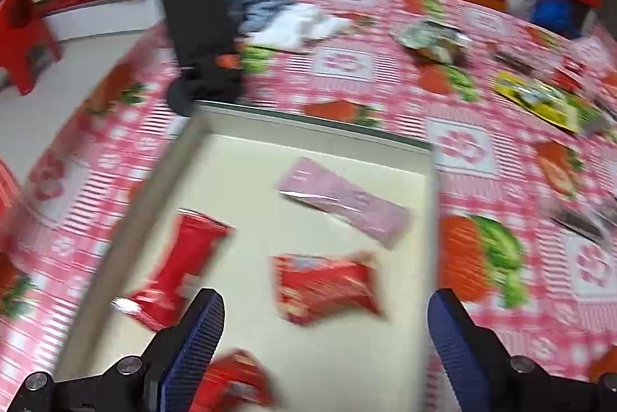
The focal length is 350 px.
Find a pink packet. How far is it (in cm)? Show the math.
Position in the image: (346, 203)
Endpoints: (287, 173), (404, 232)
Apparent size = √((404 − 287)² + (232 − 173)²) = 131 px
Physical size ≈ 9.9 cm
Depth = focal length × physical size / apparent size = 350 × 9.9 / 131 = 26.5 cm
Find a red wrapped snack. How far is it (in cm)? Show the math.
Position in the image: (326, 286)
Endpoints: (273, 293), (376, 279)
Apparent size = √((376 − 273)² + (293 − 279)²) = 104 px
Physical size ≈ 6.3 cm
Depth = focal length × physical size / apparent size = 350 × 6.3 / 104 = 21.2 cm
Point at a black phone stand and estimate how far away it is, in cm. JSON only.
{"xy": [200, 43], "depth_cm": 27.9}
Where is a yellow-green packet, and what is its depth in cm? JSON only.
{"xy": [539, 97], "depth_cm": 37.4}
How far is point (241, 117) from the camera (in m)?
0.291
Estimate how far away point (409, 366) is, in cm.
19.4
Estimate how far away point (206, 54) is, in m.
0.285
